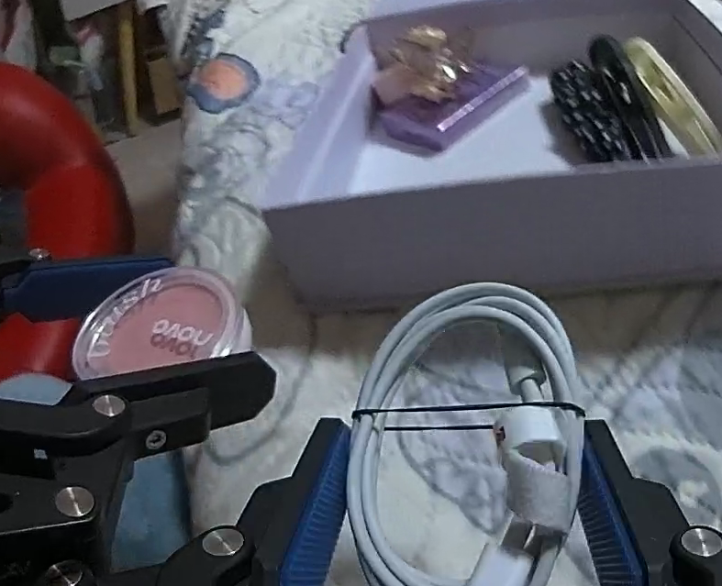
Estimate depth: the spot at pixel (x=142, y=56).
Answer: Approximately 151.0 cm
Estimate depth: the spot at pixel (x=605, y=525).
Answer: Approximately 8.3 cm
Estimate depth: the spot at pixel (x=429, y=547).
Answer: Approximately 16.9 cm
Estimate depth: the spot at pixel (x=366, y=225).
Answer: Approximately 21.5 cm
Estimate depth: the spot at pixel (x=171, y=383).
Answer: Approximately 12.2 cm
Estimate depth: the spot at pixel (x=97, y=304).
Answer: Approximately 16.6 cm
